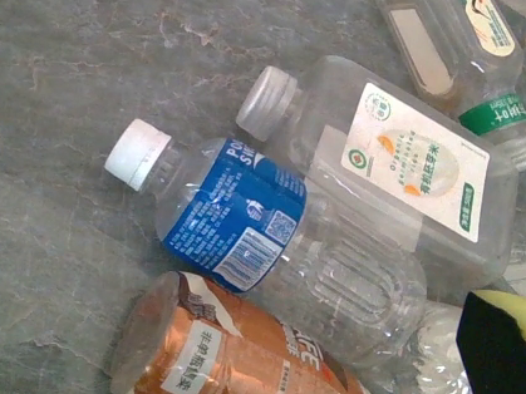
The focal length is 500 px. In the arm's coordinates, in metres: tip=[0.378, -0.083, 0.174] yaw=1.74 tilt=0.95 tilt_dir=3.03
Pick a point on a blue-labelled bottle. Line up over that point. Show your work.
Blue-labelled bottle: pixel (237, 216)
Spot straight below the gripper: (95, 349)
Gap right in the image ≈ 0.047 m
Gap up in the image ≈ 0.052 m
Image right, in the arm's axes = (cos(yaw), sin(yaw)) = (cos(1.74), sin(1.74)) = (-0.168, 0.986)
Image up, in the arm's axes = (-sin(yaw), cos(yaw)) = (-0.986, -0.168)
Move = gap right × image right + gap up × image up = 0.047 × (-0.168, 0.986) + 0.052 × (-0.986, -0.168) = (-0.059, 0.038) m
Target = tip + move = (0.378, -0.083) + (-0.059, 0.038) = (0.319, -0.045) m
Distance to move = √((-0.059)² + 0.038²) = 0.070 m
Lined up already (within 0.02 m)? 0.070 ≥ 0.02, so no
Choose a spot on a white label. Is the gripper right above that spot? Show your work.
White label: pixel (408, 154)
Spot straight below the gripper: (95, 349)
Gap right in the image ≈ 0.154 m
Gap up in the image ≈ 0.099 m
Image right, in the arm's axes = (cos(yaw), sin(yaw)) = (cos(1.74), sin(1.74)) = (-0.168, 0.986)
Image up, in the arm's axes = (-sin(yaw), cos(yaw)) = (-0.986, -0.168)
Move = gap right × image right + gap up × image up = 0.154 × (-0.168, 0.986) + 0.099 × (-0.986, -0.168) = (-0.123, 0.135) m
Target = tip + move = (0.378, -0.083) + (-0.123, 0.135) = (0.255, 0.052) m
Distance to move = √((-0.123)² + 0.135²) = 0.183 m
Lined up (within 0.02 m)? 0.183 ≥ 0.02, so no
